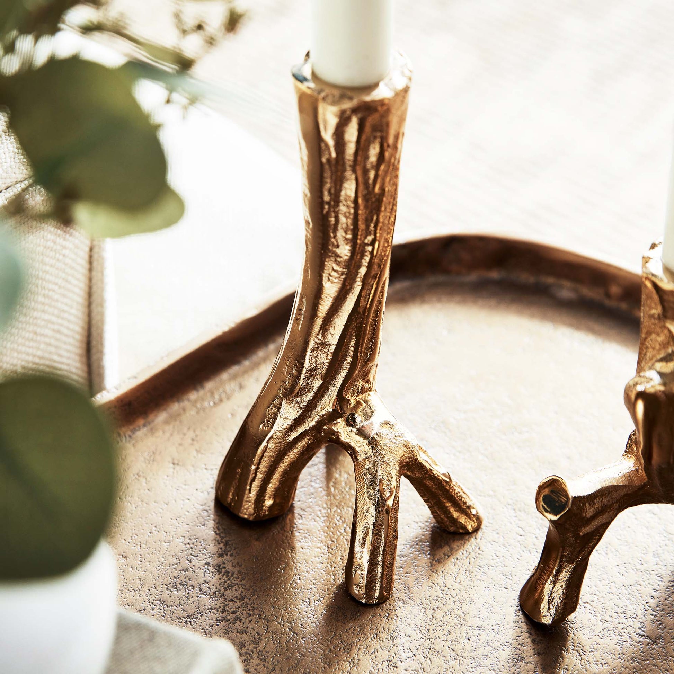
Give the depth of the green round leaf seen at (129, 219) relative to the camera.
271 mm

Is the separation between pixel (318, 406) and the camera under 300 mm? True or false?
false

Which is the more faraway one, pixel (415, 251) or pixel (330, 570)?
pixel (415, 251)

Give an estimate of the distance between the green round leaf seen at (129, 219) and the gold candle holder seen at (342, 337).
125 mm

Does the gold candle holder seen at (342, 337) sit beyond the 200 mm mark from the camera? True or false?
true

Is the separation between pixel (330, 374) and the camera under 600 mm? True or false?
true

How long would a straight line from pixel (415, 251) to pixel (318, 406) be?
142 mm

